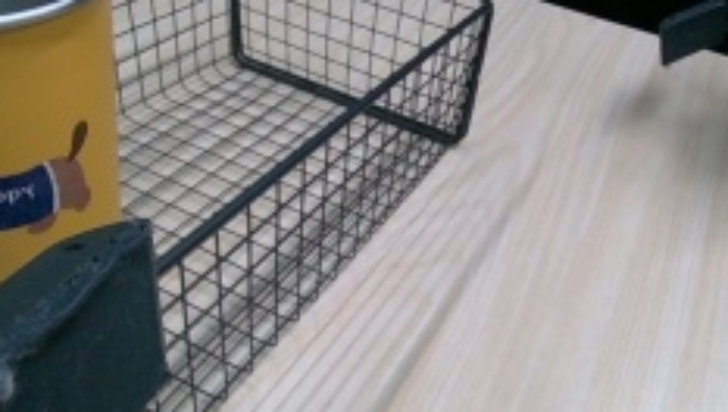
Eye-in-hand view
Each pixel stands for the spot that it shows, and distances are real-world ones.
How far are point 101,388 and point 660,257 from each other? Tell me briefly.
distance from point 101,388 to point 660,257 is roughly 0.272m
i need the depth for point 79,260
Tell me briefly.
The range from the camera to point 79,260 is 0.074m.
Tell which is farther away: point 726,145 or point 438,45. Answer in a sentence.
Between point 726,145 and point 438,45, the object deeper in the scene is point 726,145.
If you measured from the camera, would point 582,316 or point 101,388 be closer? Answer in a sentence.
Measured from the camera, the closer of point 582,316 and point 101,388 is point 101,388.
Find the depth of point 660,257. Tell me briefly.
The range from the camera to point 660,257 is 0.293m.
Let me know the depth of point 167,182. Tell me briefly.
The camera sees point 167,182 at a depth of 0.306m.
